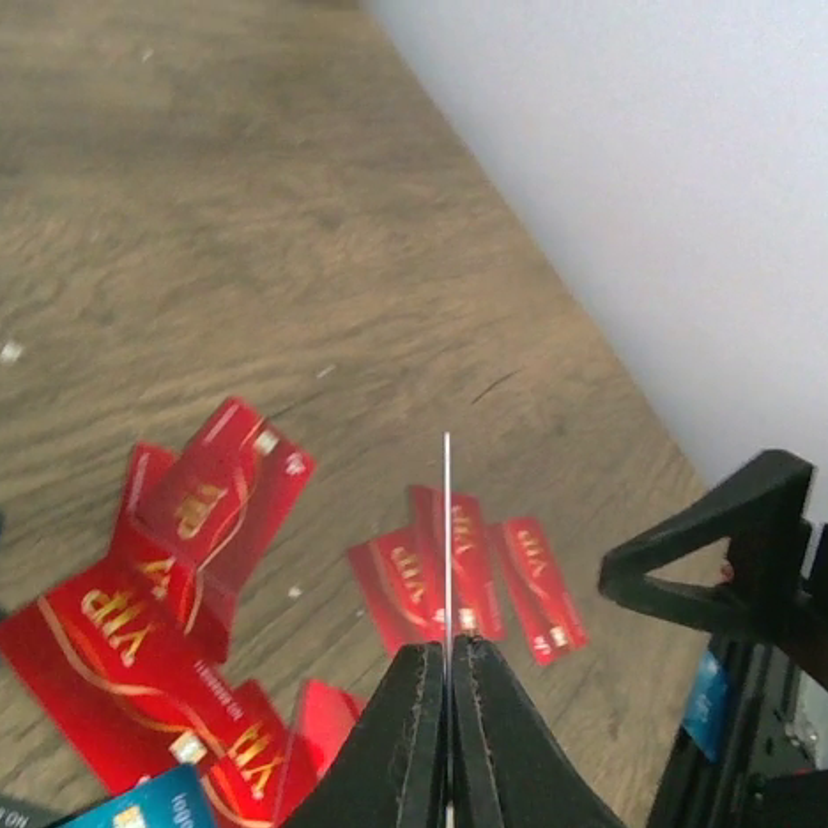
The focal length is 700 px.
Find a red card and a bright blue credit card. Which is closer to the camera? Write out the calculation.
Red card: at (552, 628), depth ~ 41.2 cm
Bright blue credit card: at (160, 814), depth ~ 23.1 cm
Comparison: 23.1 < 41.2
Answer: bright blue credit card
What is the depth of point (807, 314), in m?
0.609
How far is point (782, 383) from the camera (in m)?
0.638
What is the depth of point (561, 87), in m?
0.648
